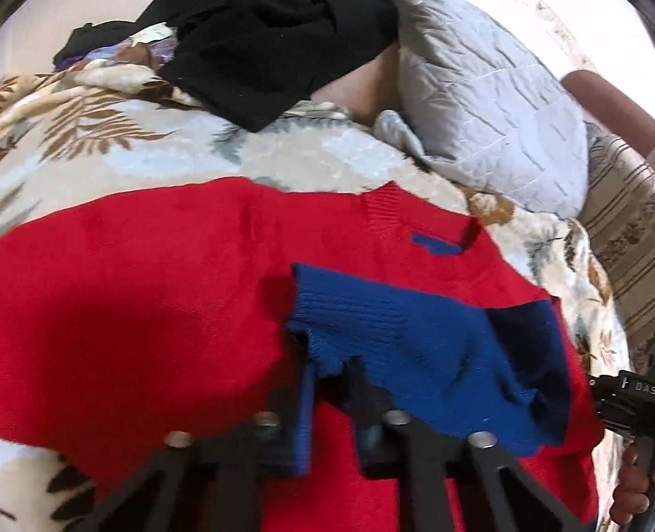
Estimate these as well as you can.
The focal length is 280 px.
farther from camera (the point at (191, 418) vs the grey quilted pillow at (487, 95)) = grey quilted pillow at (487, 95)
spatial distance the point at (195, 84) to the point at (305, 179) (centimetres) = 19.1
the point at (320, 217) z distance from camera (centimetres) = 19.3
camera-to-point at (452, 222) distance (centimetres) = 25.6
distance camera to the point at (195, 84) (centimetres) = 24.9
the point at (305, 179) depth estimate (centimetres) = 23.7
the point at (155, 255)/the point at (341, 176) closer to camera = point at (155, 255)
